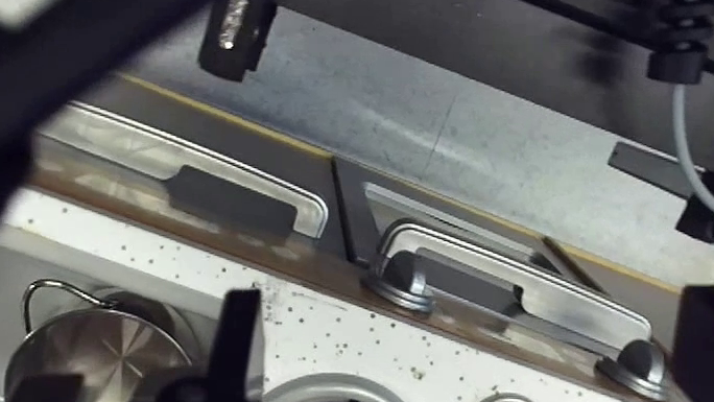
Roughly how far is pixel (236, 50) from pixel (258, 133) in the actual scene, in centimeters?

Approximately 82.7 centimeters.

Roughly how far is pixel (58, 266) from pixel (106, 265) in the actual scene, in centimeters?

Approximately 4.2 centimeters.

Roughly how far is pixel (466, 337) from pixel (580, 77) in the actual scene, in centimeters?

Approximately 24.2 centimeters.

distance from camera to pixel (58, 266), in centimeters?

That's 50.2 centimeters.

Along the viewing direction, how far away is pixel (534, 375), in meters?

Maybe 0.523 meters.

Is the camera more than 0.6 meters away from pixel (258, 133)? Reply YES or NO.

YES

